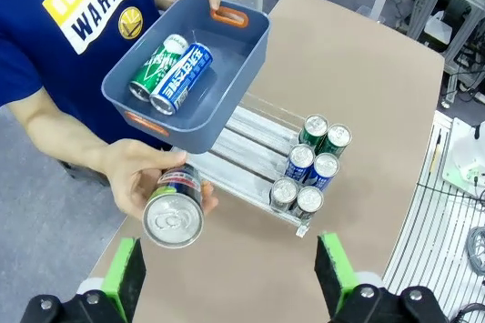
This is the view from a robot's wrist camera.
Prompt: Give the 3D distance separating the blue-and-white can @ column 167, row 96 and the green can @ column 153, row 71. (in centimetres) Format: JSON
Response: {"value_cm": 6.3}

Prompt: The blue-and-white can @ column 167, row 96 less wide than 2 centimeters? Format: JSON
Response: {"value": false}

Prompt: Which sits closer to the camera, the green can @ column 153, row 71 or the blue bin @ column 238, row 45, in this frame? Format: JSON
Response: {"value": "green can"}

